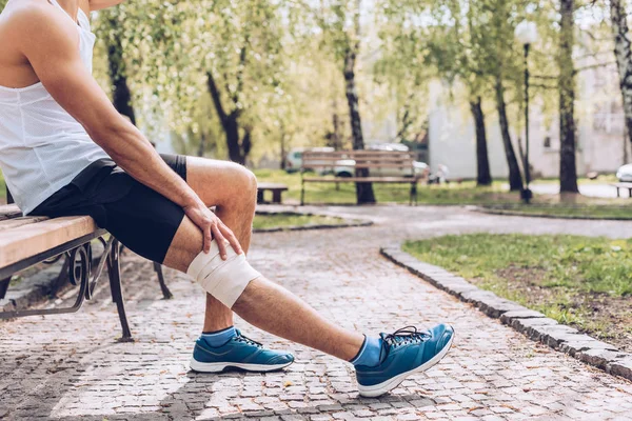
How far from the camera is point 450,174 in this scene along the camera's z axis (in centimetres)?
5297

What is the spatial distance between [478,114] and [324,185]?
19.5ft

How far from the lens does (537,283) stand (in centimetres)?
673

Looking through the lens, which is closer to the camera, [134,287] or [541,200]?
[134,287]

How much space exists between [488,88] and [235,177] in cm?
2005

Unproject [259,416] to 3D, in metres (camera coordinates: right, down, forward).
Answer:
(-0.21, 0.76, 3.35)

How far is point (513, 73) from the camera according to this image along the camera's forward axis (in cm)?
2147

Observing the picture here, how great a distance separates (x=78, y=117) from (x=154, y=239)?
52 centimetres

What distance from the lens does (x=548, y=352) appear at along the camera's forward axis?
4512mm

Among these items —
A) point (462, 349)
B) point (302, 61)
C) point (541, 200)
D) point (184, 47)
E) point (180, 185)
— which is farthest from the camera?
point (302, 61)

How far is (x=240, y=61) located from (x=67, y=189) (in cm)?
2119

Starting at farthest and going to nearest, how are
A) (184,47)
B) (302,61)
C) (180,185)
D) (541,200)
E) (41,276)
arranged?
1. (302,61)
2. (541,200)
3. (184,47)
4. (41,276)
5. (180,185)

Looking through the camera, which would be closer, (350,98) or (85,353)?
(85,353)

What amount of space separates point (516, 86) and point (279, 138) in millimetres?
25331

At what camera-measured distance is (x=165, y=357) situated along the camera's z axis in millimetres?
4484

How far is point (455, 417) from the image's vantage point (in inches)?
131

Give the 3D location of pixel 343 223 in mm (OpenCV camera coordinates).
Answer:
(415, 196, 13523)

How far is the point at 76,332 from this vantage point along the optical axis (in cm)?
527

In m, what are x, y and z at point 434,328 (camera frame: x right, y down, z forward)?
(0.49, 0.49, 3.76)

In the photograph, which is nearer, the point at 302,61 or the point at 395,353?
the point at 395,353

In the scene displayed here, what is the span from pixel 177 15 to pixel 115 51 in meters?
1.49

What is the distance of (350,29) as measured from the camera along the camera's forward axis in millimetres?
21516

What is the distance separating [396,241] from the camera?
1066 centimetres
